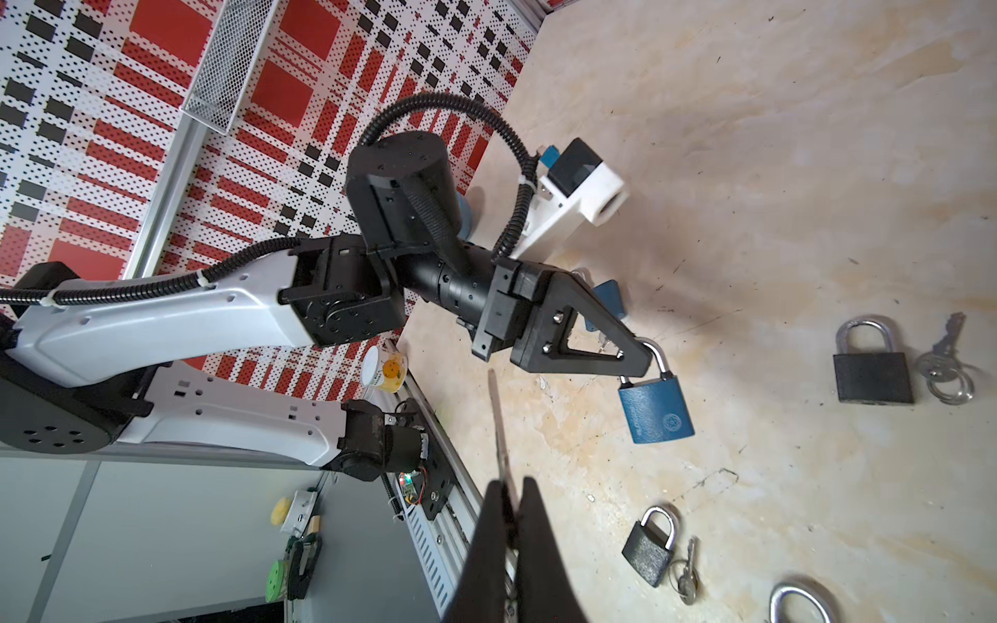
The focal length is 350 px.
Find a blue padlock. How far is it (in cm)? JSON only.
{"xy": [656, 410], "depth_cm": 21.4}
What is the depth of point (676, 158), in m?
0.37
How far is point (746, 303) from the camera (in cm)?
28.2
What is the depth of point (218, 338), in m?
0.27
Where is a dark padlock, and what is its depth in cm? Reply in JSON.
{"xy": [873, 378], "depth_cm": 20.9}
